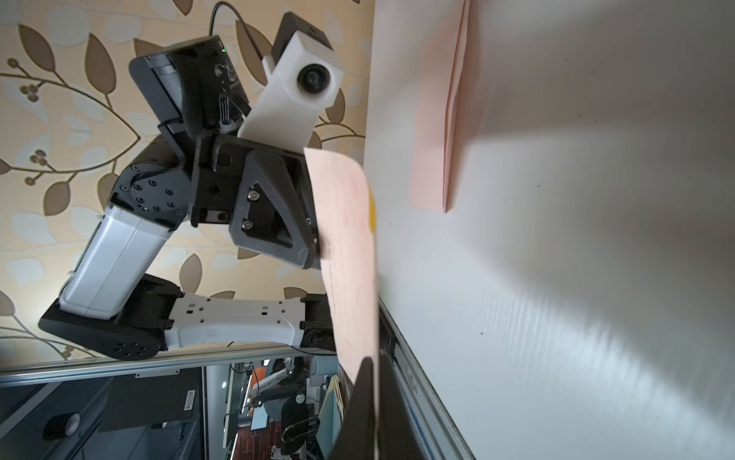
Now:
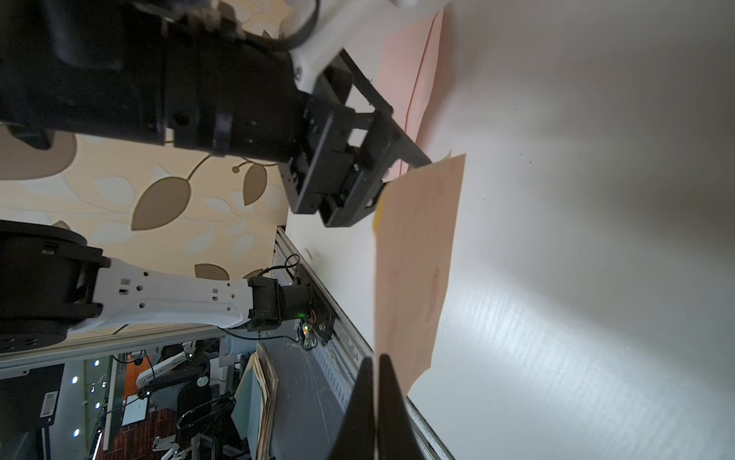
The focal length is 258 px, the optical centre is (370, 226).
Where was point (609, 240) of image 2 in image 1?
out of view
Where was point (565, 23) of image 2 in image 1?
out of view
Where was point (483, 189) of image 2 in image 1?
[536, 170]
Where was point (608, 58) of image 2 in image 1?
out of view
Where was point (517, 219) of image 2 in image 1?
[588, 201]
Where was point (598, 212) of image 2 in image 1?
[734, 164]
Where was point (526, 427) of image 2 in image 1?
out of view
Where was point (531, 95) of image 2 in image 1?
[587, 28]
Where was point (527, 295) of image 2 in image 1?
[618, 314]
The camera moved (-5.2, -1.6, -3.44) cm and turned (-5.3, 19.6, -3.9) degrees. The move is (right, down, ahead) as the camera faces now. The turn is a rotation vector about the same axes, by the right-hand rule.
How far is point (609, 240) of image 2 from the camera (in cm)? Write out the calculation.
Same point in image 1: out of view, so can't triangulate
Estimated depth ≈ 16.6 cm
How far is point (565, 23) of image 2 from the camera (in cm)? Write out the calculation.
Same point in image 1: out of view, so can't triangulate
Estimated depth ≈ 18.9 cm
